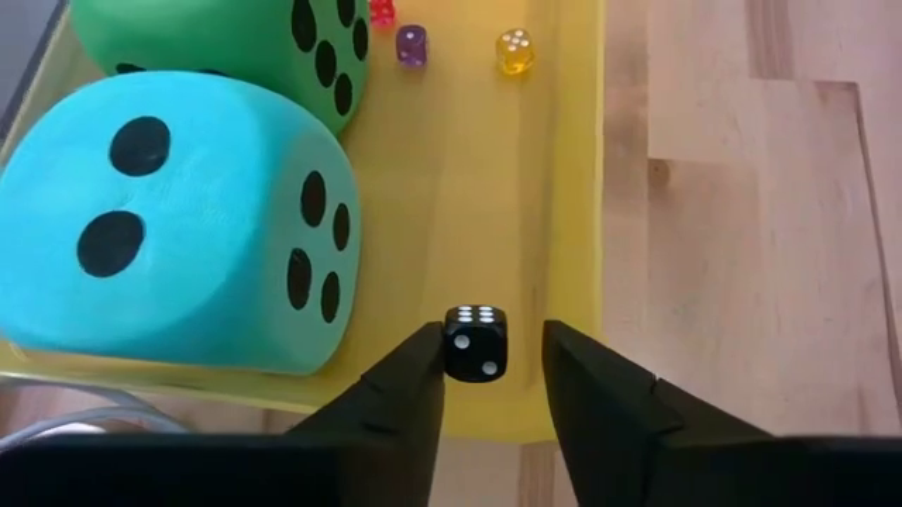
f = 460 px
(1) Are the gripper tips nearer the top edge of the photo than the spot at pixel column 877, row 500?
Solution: Yep.
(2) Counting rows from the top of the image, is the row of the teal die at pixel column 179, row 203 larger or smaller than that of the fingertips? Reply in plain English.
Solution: The row number is smaller for the teal die at pixel column 179, row 203.
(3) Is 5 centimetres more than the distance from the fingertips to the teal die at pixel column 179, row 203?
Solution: nope
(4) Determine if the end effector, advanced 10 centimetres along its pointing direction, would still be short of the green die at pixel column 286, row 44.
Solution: nope
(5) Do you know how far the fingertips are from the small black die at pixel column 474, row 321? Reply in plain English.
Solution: The distance separating the small black die at pixel column 474, row 321 from the fingertips is 0.5 inches.
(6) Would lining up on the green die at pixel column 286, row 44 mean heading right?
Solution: nope
